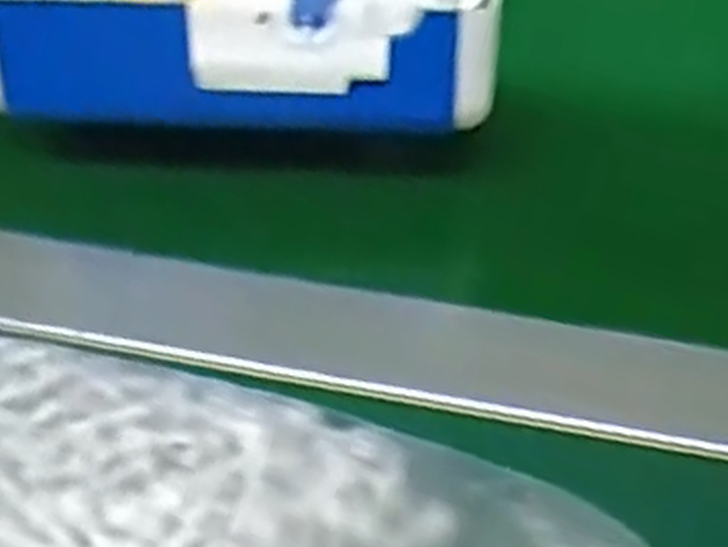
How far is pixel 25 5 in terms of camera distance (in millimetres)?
392

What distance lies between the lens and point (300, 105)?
41.3 centimetres

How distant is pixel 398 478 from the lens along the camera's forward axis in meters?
0.347

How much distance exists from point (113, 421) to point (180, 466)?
0.082 ft

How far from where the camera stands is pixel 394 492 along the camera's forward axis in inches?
13.53

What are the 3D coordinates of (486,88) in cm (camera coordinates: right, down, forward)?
(4.1, -6.2, 40.3)

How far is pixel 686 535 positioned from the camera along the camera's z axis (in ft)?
1.249

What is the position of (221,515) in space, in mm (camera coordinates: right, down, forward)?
(-40, 67, 327)

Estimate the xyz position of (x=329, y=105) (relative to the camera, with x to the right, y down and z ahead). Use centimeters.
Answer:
(-1.2, -5.8, 41.4)

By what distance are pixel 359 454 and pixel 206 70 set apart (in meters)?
0.172

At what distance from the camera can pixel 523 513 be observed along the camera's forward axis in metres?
0.327

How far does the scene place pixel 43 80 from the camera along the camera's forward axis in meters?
0.401

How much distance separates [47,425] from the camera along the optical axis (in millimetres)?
337

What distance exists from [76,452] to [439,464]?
4.16 inches

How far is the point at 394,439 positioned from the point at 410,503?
0.022 m

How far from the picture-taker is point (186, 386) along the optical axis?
35.4 centimetres

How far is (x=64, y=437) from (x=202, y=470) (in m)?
0.041
